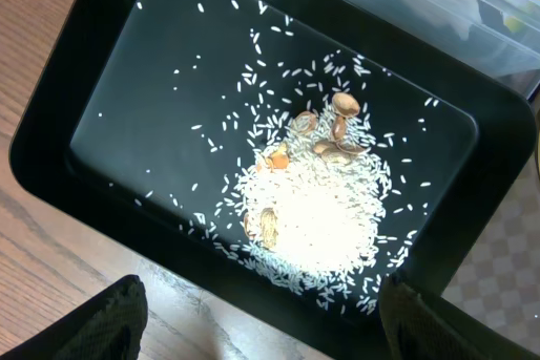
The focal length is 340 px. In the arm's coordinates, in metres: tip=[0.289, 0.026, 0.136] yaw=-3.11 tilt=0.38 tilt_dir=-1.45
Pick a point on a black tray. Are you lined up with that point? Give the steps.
Black tray: pixel (92, 143)
Spot straight below the gripper: (265, 204)
Error right in the image ~ -0.125 m
Error up in the image ~ 0.041 m
Image right, in the arm's axes = (cos(yaw), sin(yaw)) = (cos(-3.11), sin(-3.11)) = (-1.000, -0.032)
Image up, in the arm's axes = (-sin(yaw), cos(yaw)) = (0.032, -1.000)
Move = error right * image right + error up * image up = -0.125 * (-1.000, -0.032) + 0.041 * (0.032, -1.000) = (0.126, -0.037) m
New position = tip + move = (0.289, 0.026) + (0.126, -0.037) = (0.415, -0.011) m
Length of the move = sqrt(0.126**2 + (-0.037)**2) = 0.131 m
Lined up (within 0.02 m)? 0.131 >= 0.02, so no
